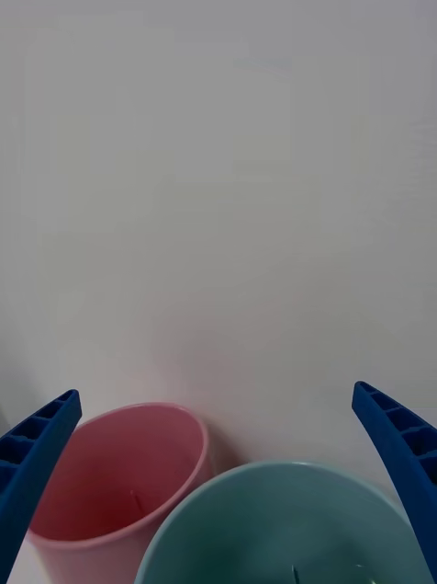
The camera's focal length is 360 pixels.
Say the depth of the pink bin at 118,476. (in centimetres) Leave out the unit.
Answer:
39
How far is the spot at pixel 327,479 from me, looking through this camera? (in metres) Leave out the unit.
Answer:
0.25
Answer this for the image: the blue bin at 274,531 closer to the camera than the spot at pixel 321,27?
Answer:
No
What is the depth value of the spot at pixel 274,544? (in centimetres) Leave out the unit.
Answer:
28
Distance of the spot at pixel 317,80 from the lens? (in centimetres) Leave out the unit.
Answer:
20
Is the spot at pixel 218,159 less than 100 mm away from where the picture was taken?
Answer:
No
